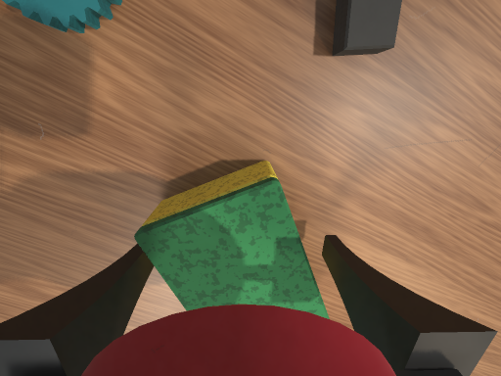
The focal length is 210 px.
The forward distance from the fingertips along the approach axis to the point at 157,164 is 1.4 centimeters.
Horizontally, the block near 365,26 is offset from the gripper to the right.
For the point at 482,230 versus the sponge near 232,245, the item nearer the tool tip is the sponge near 232,245.
